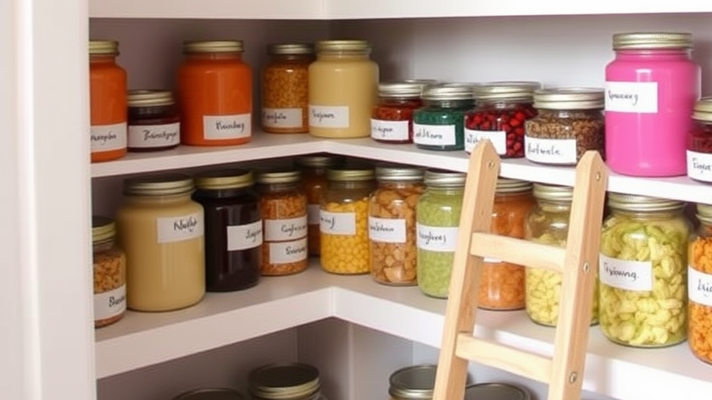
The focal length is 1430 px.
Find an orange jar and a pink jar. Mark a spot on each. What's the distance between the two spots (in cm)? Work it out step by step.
Orange jar: pixel (108, 102), depth ≈ 146.1 cm
Pink jar: pixel (649, 103), depth ≈ 134.9 cm
Difference across the image ≈ 53.4 cm
Depth difference = 146.1 - 134.9 = 11.2 cm
Straight-line distance = √(difference across the image² + depth difference²) = √(53.4² + 11.2²) = 54.6 cm
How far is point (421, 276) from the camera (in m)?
1.576
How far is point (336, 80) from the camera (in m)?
1.672
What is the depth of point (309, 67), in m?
1.706
